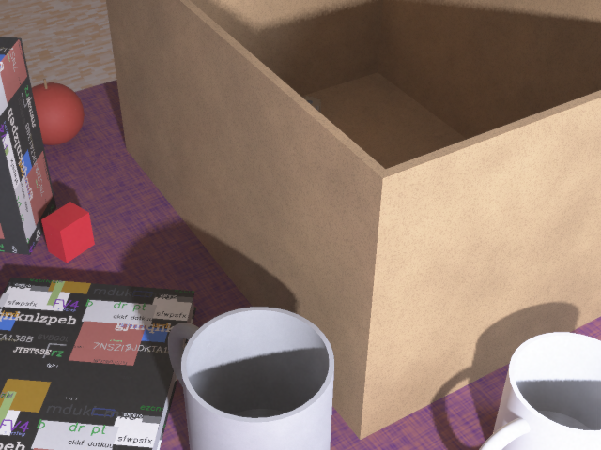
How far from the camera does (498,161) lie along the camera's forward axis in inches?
19.94

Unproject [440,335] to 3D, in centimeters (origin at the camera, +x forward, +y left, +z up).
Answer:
(58.0, -9.2, -7.2)

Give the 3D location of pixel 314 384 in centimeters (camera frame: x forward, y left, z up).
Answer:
(57.2, -0.9, -10.3)

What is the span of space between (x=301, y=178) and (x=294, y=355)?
0.381ft

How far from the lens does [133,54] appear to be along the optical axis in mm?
746

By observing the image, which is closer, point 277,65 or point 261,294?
point 261,294

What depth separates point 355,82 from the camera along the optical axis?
3.150 ft

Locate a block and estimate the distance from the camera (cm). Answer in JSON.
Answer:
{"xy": [68, 232], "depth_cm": 72.0}

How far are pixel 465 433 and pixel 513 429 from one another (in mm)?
87

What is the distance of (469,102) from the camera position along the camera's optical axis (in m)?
0.855

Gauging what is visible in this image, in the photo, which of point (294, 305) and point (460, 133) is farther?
point (460, 133)

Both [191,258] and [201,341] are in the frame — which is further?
[191,258]

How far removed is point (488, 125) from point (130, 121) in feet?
1.099

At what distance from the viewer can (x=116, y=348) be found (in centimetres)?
63.7

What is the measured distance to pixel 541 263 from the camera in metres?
0.598

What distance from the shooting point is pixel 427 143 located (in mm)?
870

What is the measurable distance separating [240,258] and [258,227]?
60 mm

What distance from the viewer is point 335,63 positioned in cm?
93.6
